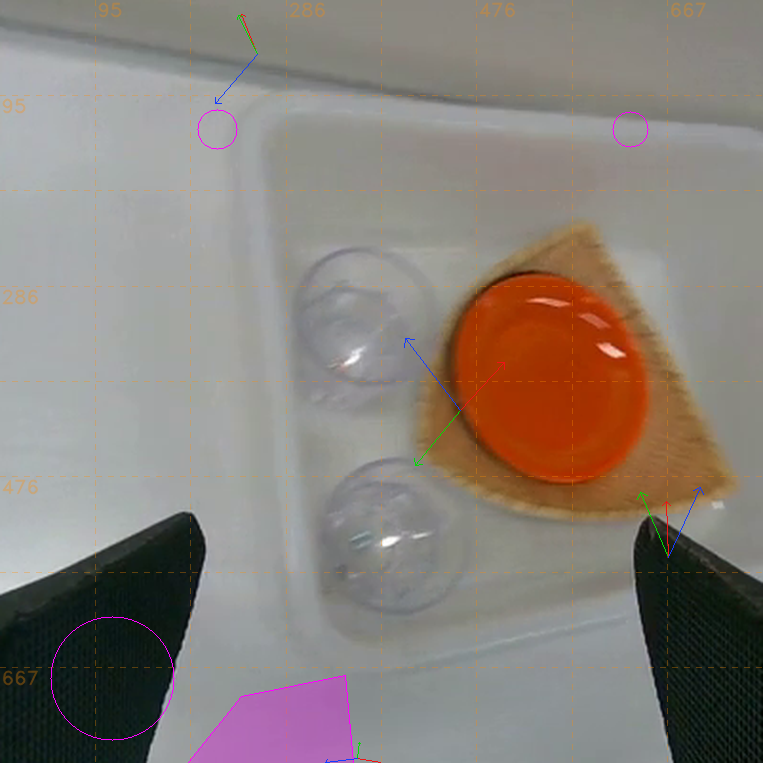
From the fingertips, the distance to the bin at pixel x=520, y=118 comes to 0.393 meters.
